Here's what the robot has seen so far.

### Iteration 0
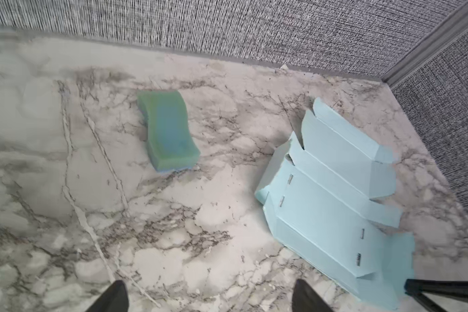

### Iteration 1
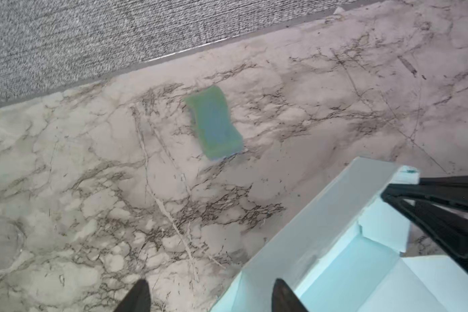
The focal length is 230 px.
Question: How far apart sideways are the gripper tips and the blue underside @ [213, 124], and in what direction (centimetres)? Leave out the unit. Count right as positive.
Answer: +1.2

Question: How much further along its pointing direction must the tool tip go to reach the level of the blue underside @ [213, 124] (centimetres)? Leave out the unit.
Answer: 27.8

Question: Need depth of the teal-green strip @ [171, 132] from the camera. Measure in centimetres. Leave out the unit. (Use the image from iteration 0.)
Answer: 30.6

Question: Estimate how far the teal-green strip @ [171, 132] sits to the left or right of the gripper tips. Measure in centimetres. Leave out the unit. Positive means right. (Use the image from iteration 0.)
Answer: -4.6

